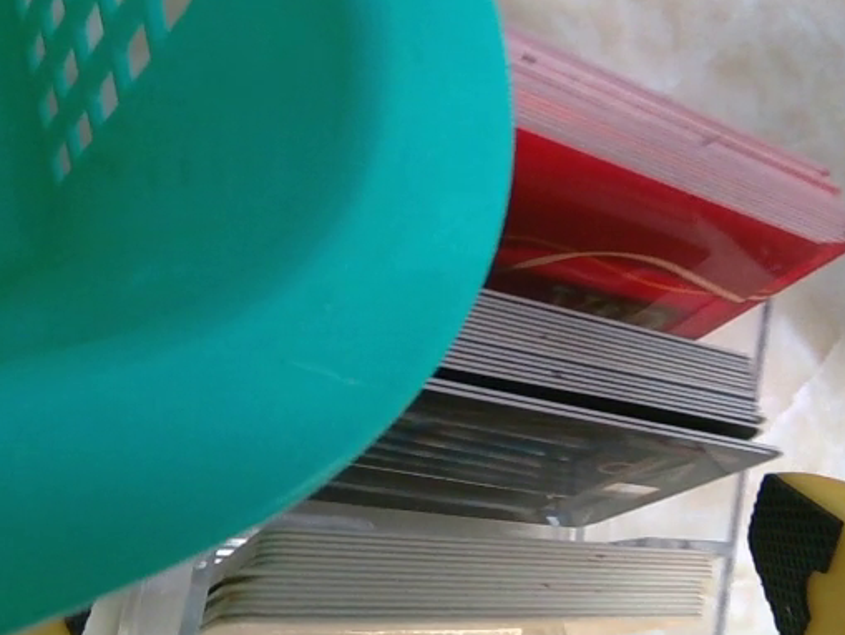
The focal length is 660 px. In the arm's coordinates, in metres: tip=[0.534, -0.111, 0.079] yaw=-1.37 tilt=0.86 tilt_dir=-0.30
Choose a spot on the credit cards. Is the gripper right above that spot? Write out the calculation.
Credit cards: pixel (654, 216)
Where the gripper would land: (424, 500)
Offset right in the image ≈ 0.029 m
Offset up in the image ≈ 0.042 m
Image right, in the arm's axes = (cos(yaw), sin(yaw)) = (cos(-1.37), sin(-1.37)) = (0.199, -0.980)
Image up, in the arm's axes = (-sin(yaw), cos(yaw)) = (0.980, 0.199)
Move = offset right × image right + offset up × image up = 0.029 × (0.199, -0.980) + 0.042 × (0.980, 0.199) = (0.047, -0.020) m
Target = tip + move = (0.534, -0.111) + (0.047, -0.020) = (0.581, -0.131) m
Distance to move = √(0.047² + (-0.020)²) = 0.051 m
Lined up (within 0.02 m)? 0.051 ≥ 0.02, so no
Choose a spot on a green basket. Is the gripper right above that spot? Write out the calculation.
Green basket: pixel (239, 275)
Where the gripper would land: (424, 500)
Offset right in the image ≈ -0.039 m
Offset up in the image ≈ 0.019 m
Image right, in the arm's axes = (cos(yaw), sin(yaw)) = (cos(-1.37), sin(-1.37)) = (0.199, -0.980)
Image up, in the arm's axes = (-sin(yaw), cos(yaw)) = (0.980, 0.199)
Move = offset right × image right + offset up × image up = -0.039 × (0.199, -0.980) + 0.019 × (0.980, 0.199) = (0.011, 0.042) m
Target = tip + move = (0.534, -0.111) + (0.011, 0.042) = (0.545, -0.069) m
Distance to move = √(0.011² + 0.042²) = 0.043 m
Lined up (within 0.02 m)? 0.043 ≥ 0.02, so no
